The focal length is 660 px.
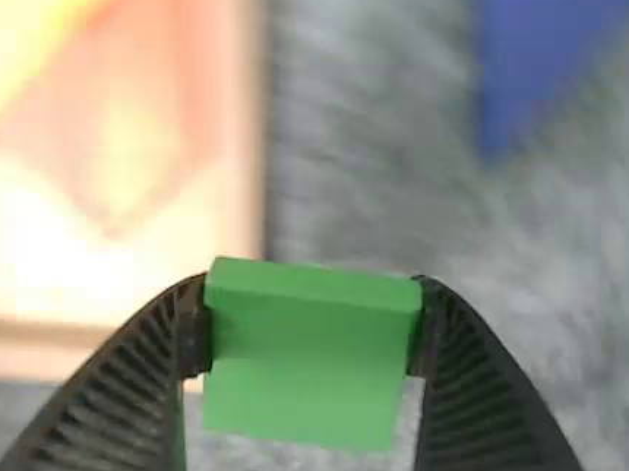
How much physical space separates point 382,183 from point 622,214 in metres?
0.06

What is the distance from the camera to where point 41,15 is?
14.1cm

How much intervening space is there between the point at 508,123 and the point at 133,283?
0.10 m

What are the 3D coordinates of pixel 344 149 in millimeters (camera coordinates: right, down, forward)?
(7, -20, 153)

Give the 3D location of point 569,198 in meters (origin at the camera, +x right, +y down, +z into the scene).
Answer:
(0.061, -0.009, 0.155)

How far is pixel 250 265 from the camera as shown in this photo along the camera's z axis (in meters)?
0.12

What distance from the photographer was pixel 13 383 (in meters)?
0.18

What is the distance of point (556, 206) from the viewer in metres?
0.16

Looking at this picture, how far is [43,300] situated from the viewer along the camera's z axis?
170 millimetres

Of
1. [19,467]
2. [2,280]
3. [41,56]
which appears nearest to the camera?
[19,467]

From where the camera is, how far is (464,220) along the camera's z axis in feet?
0.52

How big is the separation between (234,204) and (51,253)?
0.162ft

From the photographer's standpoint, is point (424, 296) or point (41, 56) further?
point (41, 56)

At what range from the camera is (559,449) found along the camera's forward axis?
0.284ft

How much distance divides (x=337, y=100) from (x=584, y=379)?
0.321ft

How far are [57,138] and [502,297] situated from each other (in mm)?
114

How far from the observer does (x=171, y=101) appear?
14.5 centimetres

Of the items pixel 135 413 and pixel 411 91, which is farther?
pixel 411 91

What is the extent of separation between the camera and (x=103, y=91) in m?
0.15

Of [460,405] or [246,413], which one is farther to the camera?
[246,413]

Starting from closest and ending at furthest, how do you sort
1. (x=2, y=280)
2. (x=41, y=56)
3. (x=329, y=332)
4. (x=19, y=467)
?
(x=19, y=467) < (x=329, y=332) < (x=41, y=56) < (x=2, y=280)

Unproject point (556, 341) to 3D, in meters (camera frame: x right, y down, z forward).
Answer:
(0.062, 0.027, 0.170)
